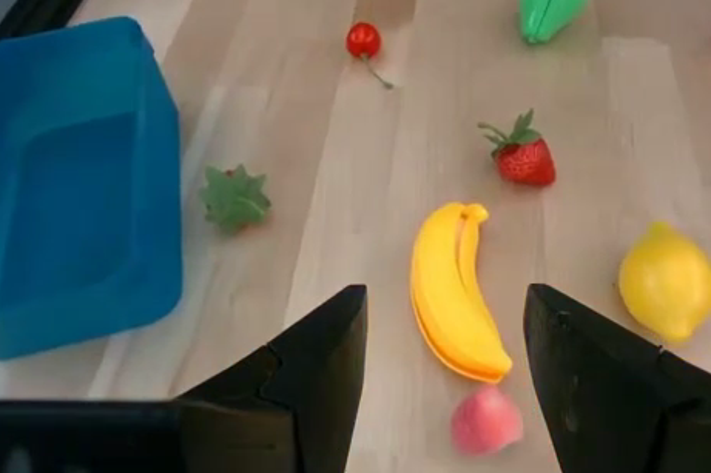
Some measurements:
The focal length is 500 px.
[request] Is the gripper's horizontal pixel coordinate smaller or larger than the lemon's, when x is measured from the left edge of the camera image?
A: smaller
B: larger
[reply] A: smaller
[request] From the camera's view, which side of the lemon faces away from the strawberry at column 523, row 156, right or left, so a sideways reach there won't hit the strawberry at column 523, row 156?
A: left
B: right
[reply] B: right
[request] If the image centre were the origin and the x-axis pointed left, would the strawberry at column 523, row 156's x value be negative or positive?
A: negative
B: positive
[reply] A: negative
